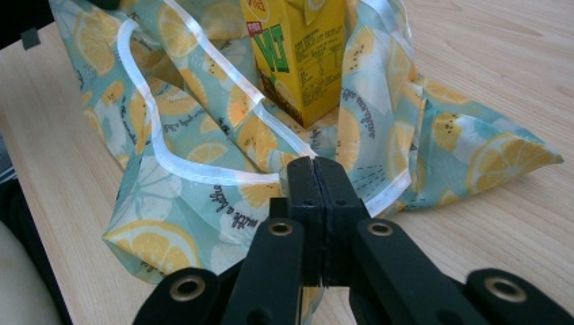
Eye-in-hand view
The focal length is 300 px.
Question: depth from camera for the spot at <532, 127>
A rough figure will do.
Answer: About 206 millimeters

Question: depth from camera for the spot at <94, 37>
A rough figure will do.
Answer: About 218 millimeters

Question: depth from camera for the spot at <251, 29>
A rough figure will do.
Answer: About 205 millimeters

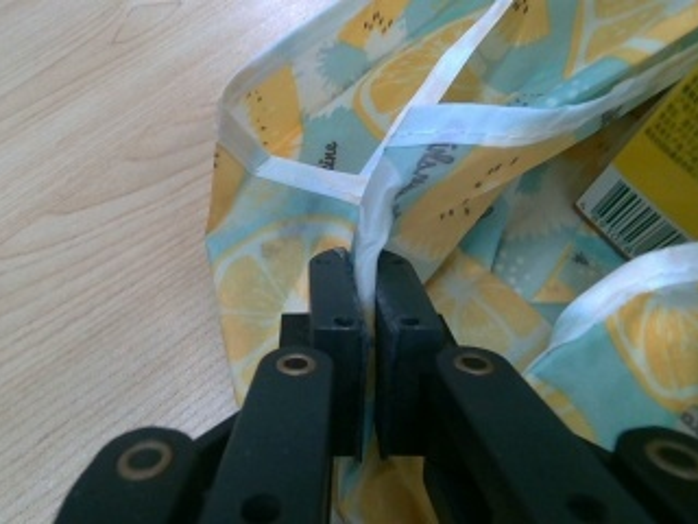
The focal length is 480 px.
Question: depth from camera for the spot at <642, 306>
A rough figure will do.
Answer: About 106 millimeters

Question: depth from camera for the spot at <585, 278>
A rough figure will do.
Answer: About 119 millimeters

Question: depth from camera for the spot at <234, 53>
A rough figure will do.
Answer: About 171 millimeters

